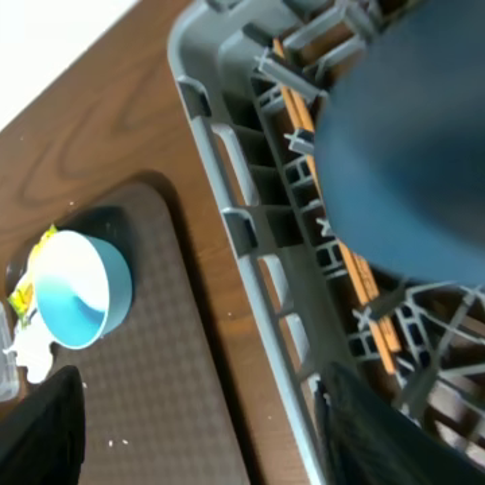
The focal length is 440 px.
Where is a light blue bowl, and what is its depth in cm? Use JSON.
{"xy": [81, 274], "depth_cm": 48.9}
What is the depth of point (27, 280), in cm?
53.9
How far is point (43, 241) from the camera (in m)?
0.512
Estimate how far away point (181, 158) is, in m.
0.416
